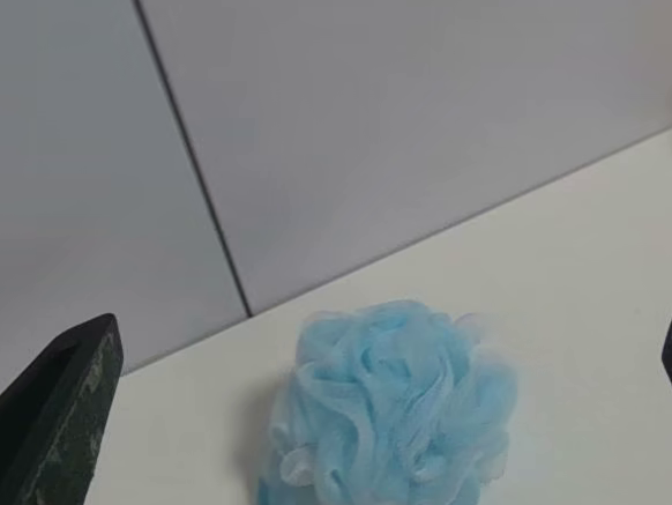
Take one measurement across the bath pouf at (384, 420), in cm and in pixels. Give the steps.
Actual size ~ 13.3 cm
Edge pixels: (274, 402), (510, 441)
Apparent size = sqrt((510 - 274)**2 + (441 - 402)**2) = 239 px
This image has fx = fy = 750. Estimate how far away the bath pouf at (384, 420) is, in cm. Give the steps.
Depth = focal length * actual size / apparent size = 750 * 13.3 / 239 = 41.7 cm
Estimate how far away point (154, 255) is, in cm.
50.2
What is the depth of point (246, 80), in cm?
44.1
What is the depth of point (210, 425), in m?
0.523
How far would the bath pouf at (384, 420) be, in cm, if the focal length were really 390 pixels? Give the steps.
Depth = focal length * actual size / apparent size = 390 * 13.3 / 239 = 21.7 cm
